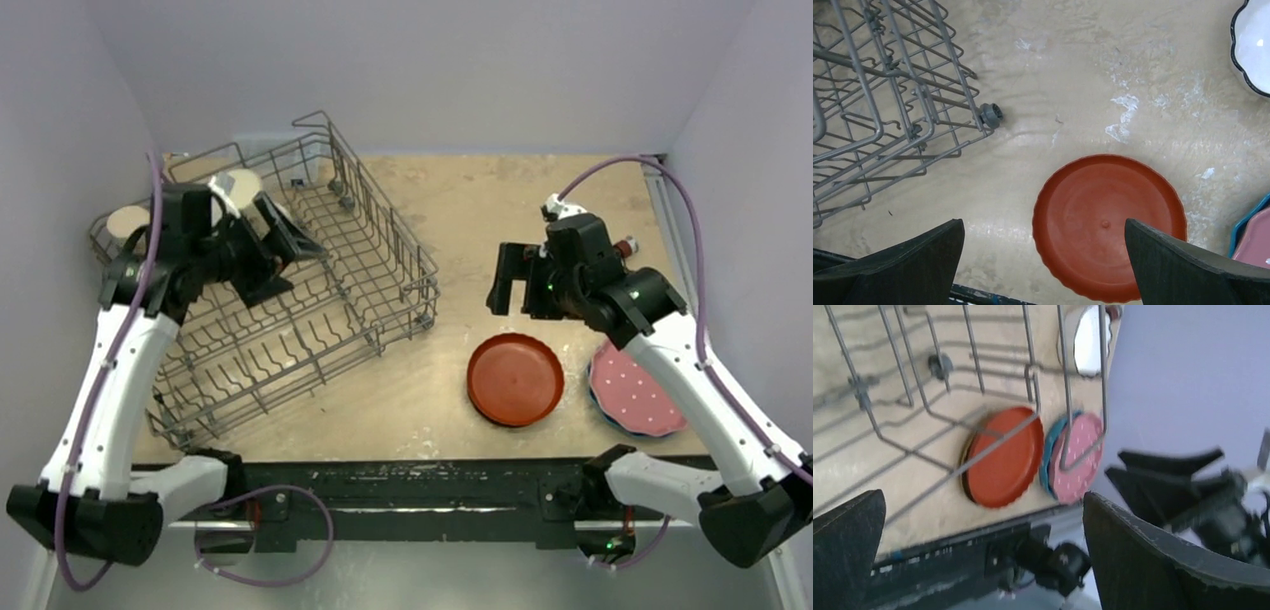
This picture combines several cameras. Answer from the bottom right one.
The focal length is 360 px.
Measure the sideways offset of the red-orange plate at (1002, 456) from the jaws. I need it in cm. right by 1.1 cm
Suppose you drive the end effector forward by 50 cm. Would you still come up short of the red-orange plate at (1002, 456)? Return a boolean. false
